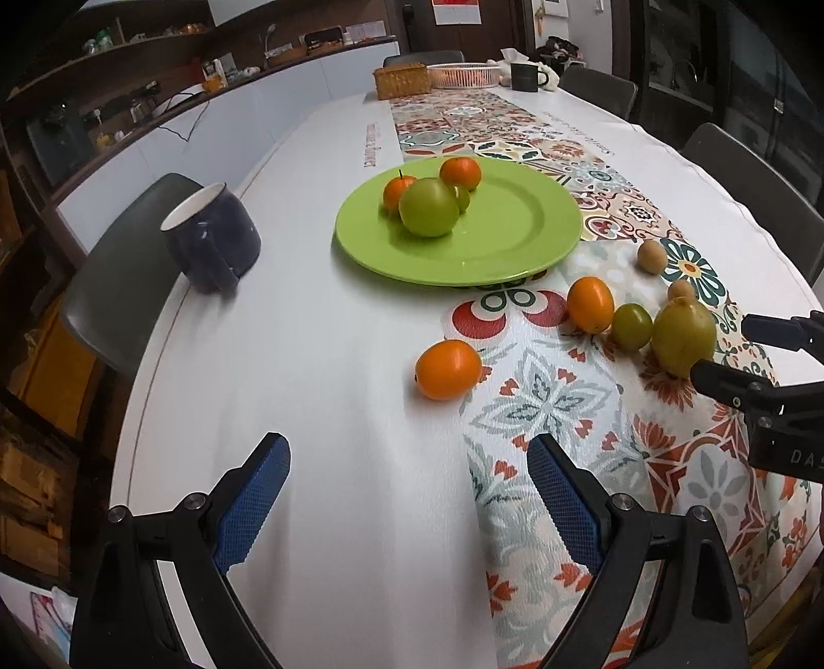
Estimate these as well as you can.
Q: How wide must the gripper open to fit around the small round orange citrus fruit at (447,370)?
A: Approximately 36 mm.
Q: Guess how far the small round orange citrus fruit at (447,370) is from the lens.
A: Roughly 157 mm from the viewpoint.
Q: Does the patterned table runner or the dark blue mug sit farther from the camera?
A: The dark blue mug is the more distant one.
